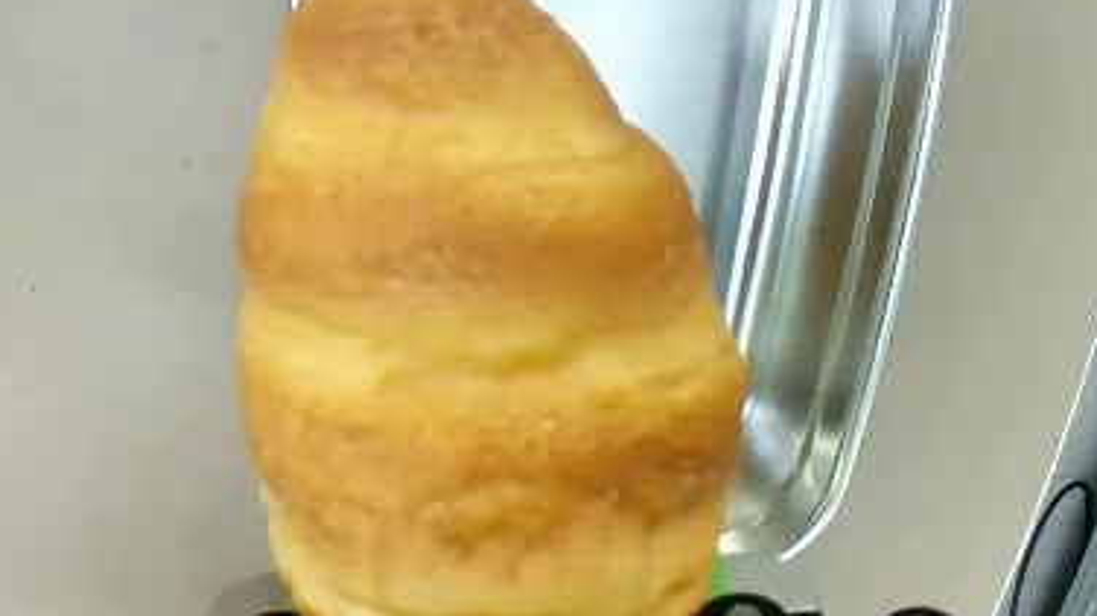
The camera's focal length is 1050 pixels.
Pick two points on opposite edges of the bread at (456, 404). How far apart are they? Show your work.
Physical size ≈ 5.0 cm
Edges: (243, 404), (739, 404)
Size in pixels = 739 - 243 = 496 px
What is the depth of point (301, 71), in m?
0.102
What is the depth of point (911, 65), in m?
0.202
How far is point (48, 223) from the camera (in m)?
0.247
